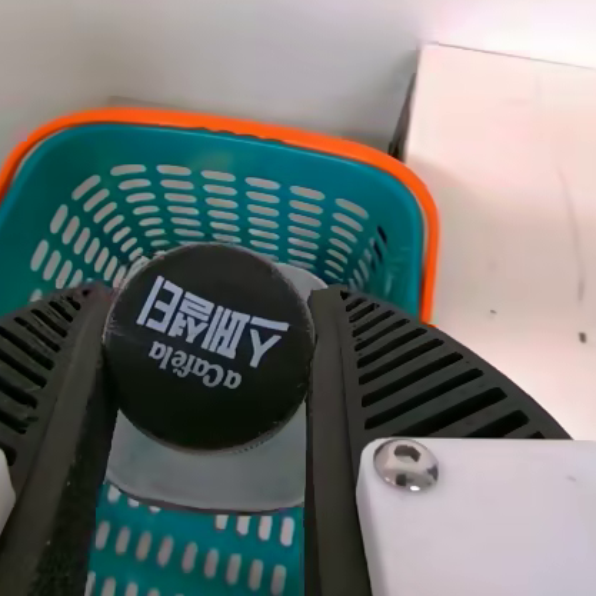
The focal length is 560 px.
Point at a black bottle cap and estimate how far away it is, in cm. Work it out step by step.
Pixel: (209, 330)
Edges: (105, 347), (312, 347)
Size in the image = 312 - 105 = 207 px
True size ≈ 3.8 cm
Depth = focal length × true size / size in the image = 560 × 3.8 / 207 = 10.3 cm
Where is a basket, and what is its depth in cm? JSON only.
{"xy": [120, 185], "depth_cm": 43.4}
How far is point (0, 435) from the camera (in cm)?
7.9
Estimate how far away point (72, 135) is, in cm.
37.4
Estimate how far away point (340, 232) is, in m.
0.434
